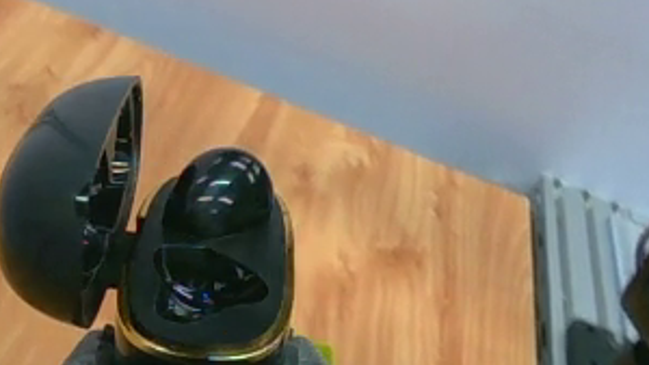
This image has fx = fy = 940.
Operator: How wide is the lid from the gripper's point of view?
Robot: 0.7 inches or so.
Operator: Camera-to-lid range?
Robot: 4.4 inches or so.
